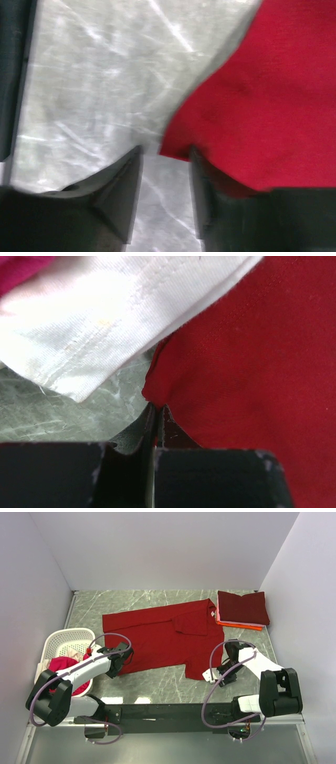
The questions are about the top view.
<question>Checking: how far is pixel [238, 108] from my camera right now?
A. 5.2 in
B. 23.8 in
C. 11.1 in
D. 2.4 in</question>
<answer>A</answer>
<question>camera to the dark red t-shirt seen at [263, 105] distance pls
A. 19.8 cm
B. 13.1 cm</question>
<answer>B</answer>
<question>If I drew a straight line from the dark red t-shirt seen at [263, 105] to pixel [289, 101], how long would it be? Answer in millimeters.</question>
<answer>16 mm.</answer>
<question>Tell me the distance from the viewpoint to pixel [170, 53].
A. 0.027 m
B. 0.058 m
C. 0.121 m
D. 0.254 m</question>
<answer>C</answer>
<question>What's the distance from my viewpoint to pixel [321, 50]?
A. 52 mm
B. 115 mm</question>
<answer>B</answer>
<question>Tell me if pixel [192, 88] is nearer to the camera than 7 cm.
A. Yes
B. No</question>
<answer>B</answer>
